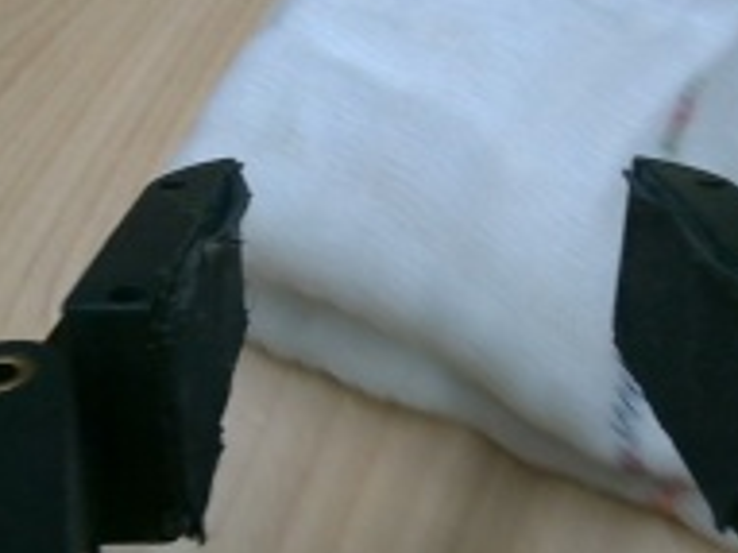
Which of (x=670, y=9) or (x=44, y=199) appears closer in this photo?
(x=670, y=9)

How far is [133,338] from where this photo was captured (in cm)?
7.7

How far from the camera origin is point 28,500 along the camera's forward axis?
62mm

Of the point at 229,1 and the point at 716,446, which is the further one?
the point at 229,1

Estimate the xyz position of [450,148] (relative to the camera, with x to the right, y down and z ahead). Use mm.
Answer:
(15, -23, 151)

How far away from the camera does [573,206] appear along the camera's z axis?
145 millimetres

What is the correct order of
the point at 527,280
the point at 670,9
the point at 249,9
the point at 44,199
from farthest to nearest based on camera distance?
1. the point at 249,9
2. the point at 44,199
3. the point at 670,9
4. the point at 527,280

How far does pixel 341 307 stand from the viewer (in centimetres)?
15.5

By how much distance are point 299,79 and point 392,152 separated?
24 mm

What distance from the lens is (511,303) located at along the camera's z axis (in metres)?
0.14

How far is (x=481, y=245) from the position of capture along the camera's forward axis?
0.14 meters

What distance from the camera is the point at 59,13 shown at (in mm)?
220

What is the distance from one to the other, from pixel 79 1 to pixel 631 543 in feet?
0.61

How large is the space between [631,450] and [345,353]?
54 mm

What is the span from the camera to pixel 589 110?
154 mm

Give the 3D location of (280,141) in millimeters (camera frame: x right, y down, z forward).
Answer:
(-16, -25, 155)

